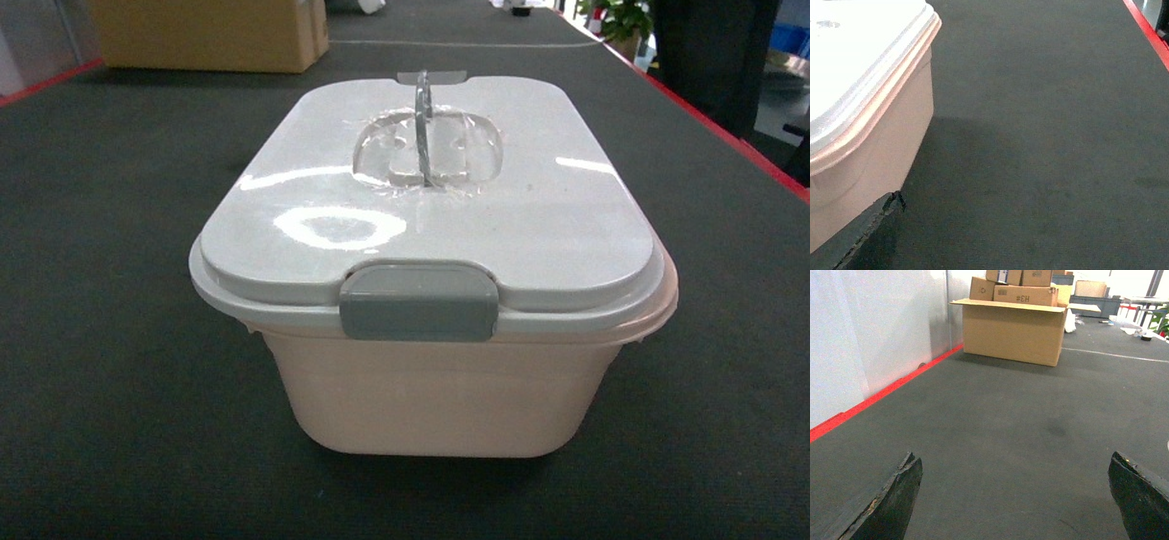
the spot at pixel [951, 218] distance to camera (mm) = 393
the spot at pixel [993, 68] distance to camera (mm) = 697
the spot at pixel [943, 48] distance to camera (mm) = 788
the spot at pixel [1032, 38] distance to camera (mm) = 818
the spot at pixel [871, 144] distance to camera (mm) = 310
